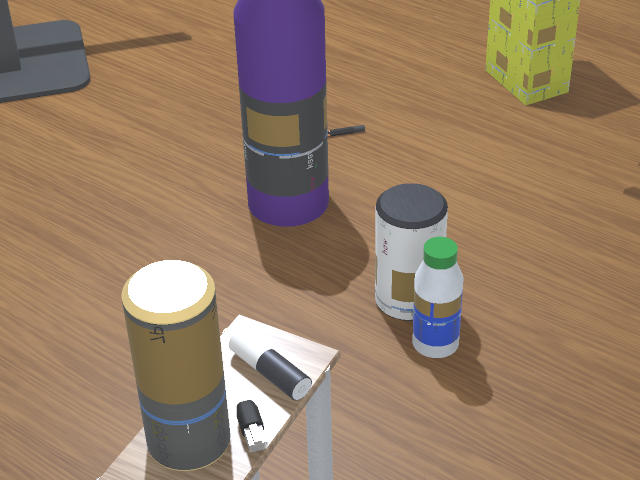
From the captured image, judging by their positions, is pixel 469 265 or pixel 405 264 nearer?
pixel 405 264

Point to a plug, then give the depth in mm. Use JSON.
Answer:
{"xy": [251, 425], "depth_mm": 767}

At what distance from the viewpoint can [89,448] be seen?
1.053 metres

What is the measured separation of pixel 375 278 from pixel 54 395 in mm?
319

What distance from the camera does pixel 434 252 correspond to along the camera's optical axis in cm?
106.6

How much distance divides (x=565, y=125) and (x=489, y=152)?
107 millimetres

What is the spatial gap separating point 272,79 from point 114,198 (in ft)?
0.865

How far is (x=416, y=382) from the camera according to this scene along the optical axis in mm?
1105

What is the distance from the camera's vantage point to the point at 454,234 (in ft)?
4.156

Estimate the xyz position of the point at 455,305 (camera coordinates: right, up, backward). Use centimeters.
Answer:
(12.2, -5.9, -109.3)

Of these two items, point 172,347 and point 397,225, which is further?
point 397,225

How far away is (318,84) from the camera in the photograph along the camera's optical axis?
119.4cm

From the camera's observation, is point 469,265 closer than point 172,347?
No

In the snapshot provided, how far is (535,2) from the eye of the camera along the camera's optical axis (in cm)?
136.2

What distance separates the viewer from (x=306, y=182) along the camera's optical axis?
1.253 m

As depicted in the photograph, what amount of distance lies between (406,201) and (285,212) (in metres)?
0.196

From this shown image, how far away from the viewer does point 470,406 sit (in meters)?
1.081

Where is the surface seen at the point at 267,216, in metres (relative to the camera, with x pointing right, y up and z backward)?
(-0.055, 0.025, -1.281)
